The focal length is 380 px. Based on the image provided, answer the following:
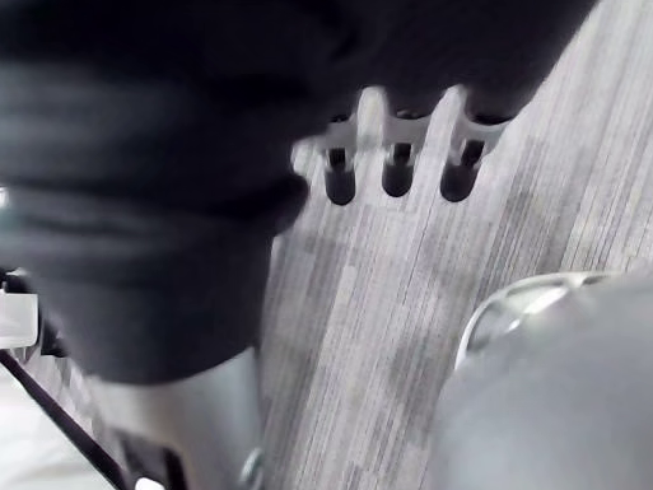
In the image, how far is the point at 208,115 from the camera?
0.049m

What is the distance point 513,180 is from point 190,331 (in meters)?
0.647

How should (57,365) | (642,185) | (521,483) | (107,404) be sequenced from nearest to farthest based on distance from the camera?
(107,404), (521,483), (642,185), (57,365)

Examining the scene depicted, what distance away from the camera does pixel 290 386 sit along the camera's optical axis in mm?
798

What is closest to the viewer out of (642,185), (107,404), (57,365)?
(107,404)

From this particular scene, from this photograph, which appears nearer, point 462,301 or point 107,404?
point 107,404

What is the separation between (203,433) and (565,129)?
673 millimetres

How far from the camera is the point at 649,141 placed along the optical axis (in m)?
0.527

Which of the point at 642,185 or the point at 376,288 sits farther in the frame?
the point at 376,288

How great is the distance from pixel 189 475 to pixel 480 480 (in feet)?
0.416

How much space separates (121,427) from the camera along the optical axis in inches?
2.70

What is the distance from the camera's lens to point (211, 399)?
6.9 cm

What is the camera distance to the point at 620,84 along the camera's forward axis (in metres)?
0.554

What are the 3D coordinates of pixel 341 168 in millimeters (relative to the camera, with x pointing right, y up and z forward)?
(7, 34, 175)

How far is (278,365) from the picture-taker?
82.1 cm

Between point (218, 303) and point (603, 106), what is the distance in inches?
26.90

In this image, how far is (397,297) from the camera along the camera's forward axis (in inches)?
27.20

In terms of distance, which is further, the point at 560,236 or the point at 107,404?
the point at 560,236

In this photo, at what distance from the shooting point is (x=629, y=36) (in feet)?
1.820

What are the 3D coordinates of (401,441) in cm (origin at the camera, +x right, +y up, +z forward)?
(13.2, -34.5, 65.1)

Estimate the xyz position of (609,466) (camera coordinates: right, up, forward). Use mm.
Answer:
(94, -74, 121)

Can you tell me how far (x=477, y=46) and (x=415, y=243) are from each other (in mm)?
629

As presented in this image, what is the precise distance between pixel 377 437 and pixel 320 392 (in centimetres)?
14.2
